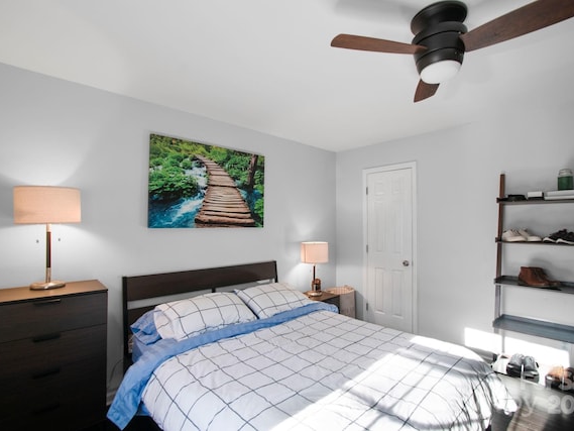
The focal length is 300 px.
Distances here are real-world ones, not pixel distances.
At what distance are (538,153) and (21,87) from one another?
4290mm

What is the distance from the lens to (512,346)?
2783mm

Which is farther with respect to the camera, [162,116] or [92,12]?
[162,116]

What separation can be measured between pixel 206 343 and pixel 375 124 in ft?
8.80

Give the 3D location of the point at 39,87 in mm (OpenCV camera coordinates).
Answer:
(-1791, -932, 2241)

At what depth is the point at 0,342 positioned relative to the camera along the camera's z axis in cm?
178

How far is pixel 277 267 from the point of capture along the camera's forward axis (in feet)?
11.9

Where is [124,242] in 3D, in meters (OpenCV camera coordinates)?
(-1.37, 0.23, 2.57)

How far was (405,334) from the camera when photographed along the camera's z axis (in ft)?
7.28

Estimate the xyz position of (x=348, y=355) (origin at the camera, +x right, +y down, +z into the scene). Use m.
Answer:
(0.40, 0.90, 1.87)

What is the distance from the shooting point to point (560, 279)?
8.28 ft

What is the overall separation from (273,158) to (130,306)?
2.15m

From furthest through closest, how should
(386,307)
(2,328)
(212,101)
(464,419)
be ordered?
(386,307) > (212,101) > (2,328) > (464,419)

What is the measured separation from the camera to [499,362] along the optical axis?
266 cm

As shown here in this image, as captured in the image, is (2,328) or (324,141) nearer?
(2,328)

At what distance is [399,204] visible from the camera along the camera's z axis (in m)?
3.68

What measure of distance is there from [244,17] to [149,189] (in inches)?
66.3

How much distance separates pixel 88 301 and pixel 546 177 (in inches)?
154

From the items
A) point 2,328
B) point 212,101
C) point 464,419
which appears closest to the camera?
point 464,419

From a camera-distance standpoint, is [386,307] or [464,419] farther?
[386,307]

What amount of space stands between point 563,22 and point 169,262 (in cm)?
326

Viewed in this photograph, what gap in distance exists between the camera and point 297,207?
3.87m

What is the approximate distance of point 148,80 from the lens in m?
2.30
